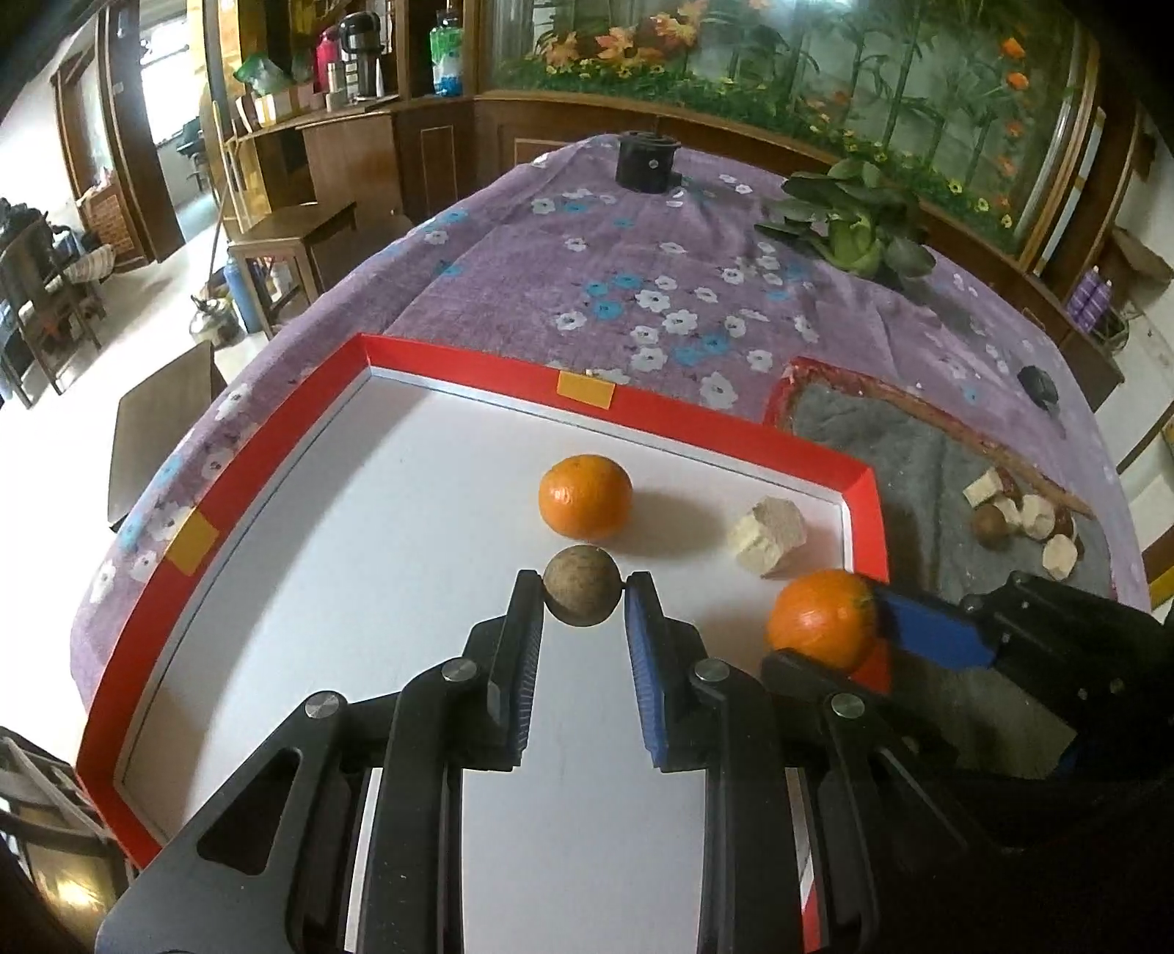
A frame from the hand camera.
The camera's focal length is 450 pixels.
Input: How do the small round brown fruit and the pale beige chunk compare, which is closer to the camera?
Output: The small round brown fruit
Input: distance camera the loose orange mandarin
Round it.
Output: 15 centimetres
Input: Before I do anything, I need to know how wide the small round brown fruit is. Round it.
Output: 2 centimetres
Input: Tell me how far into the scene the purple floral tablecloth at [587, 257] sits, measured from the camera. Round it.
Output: 31 centimetres
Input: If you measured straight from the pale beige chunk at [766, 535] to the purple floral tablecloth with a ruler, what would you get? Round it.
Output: 25 centimetres
